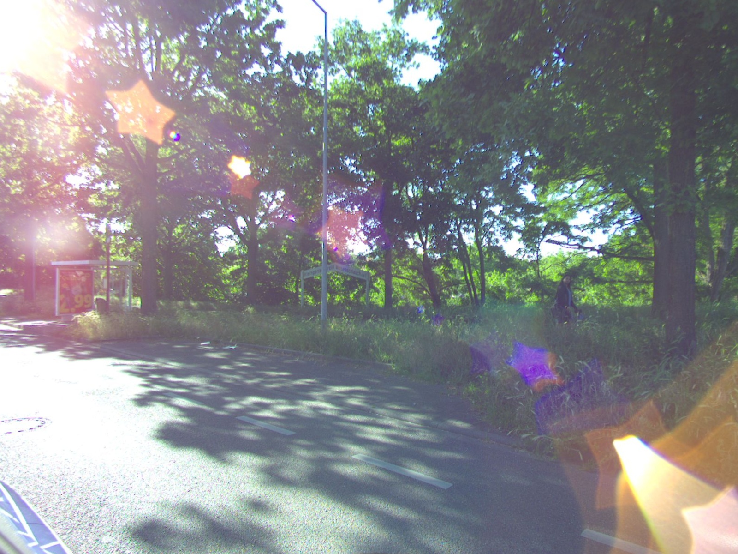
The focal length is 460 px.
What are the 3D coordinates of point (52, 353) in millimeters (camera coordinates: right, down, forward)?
(-7408, 1740, 10955)

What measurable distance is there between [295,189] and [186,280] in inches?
905

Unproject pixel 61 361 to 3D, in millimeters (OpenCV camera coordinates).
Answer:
(-6454, 1718, 9797)

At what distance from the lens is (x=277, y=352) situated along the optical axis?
10.3 meters

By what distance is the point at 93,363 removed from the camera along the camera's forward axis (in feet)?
31.4

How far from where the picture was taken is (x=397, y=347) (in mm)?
8507

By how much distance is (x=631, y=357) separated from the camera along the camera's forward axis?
5.60 metres

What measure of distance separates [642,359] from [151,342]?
11.7 meters

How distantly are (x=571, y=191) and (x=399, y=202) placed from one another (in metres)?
16.2

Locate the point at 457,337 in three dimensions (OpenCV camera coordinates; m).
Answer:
(1.57, 1.04, 8.12)

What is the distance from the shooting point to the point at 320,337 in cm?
1015

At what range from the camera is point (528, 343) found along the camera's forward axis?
576 centimetres

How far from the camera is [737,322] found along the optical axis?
7321mm

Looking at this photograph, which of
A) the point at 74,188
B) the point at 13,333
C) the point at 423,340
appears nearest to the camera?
the point at 423,340

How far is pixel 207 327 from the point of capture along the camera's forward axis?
44.0 feet

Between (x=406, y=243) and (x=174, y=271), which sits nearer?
(x=406, y=243)

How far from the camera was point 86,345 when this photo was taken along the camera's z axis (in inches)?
493

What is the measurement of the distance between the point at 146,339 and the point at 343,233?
738 centimetres

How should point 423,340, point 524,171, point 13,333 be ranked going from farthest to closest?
point 13,333, point 524,171, point 423,340

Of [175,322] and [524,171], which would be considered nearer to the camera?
[524,171]

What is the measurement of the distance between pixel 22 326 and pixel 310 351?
1436 centimetres

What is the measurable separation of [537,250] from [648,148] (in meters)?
18.6

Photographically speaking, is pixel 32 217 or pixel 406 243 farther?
pixel 32 217
